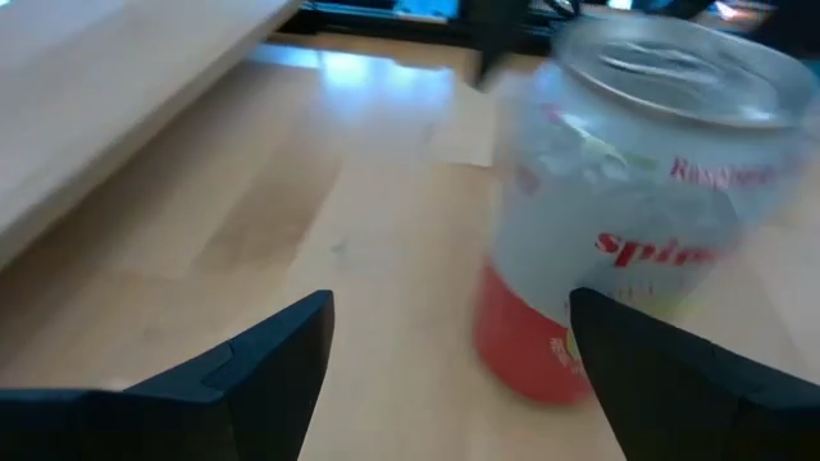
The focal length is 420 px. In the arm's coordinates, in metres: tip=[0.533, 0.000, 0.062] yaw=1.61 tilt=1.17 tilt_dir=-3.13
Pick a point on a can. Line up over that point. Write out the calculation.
Can: pixel (656, 142)
Spot straight below the gripper: (431, 416)
Offset right in the image ≈ 0.042 m
Offset up in the image ≈ 0.014 m
Image right, in the arm's axes = (cos(yaw), sin(yaw)) = (cos(1.61), sin(1.61)) = (-0.039, 0.999)
Image up, in the arm's axes = (-sin(yaw), cos(yaw)) = (-0.999, -0.039)
Move = offset right × image right + offset up × image up = 0.042 × (-0.039, 0.999) + 0.014 × (-0.999, -0.039) = (-0.016, 0.041) m
Target = tip + move = (0.533, 0.000) + (-0.016, 0.041) = (0.517, 0.041) m
Length of the move = √((-0.016)² + 0.041²) = 0.044 m
Lined up before the move (within 0.02 m)? 0.044 ≥ 0.02, so no
